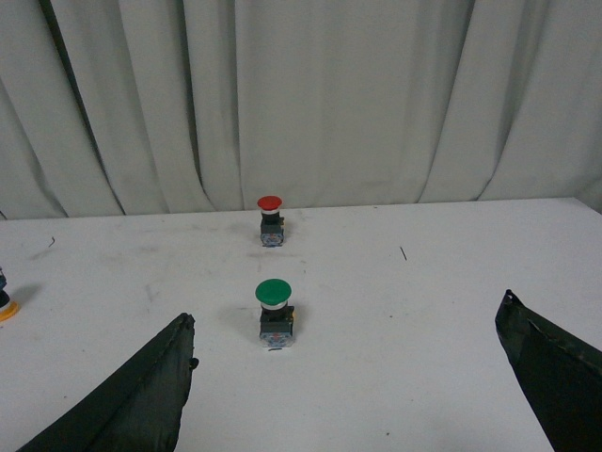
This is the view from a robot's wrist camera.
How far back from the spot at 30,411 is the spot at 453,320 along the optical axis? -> Roughly 9.0 cm farther from the camera.
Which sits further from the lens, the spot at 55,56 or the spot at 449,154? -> The spot at 449,154 is deeper.
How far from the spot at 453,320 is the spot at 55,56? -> The distance is about 66.4 cm.
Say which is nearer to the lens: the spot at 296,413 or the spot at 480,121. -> It's the spot at 296,413.
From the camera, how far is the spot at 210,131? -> Somewhere near 60.3 cm.
